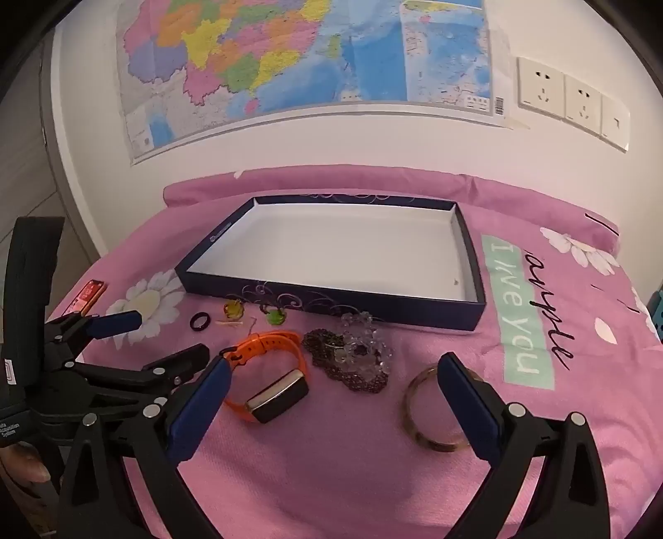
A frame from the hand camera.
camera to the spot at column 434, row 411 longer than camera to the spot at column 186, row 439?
Yes
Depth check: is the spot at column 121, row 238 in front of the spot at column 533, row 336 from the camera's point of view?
No
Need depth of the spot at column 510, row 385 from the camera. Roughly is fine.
14 centimeters
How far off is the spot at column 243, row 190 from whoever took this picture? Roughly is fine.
46 centimeters
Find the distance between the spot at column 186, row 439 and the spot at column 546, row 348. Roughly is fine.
24 centimeters
